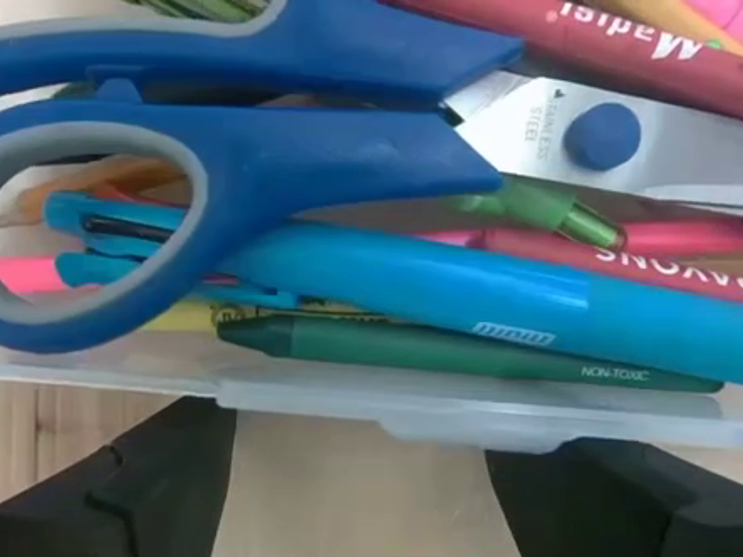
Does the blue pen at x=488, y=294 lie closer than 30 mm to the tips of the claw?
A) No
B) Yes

A

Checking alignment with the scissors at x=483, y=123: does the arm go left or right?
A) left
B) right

B

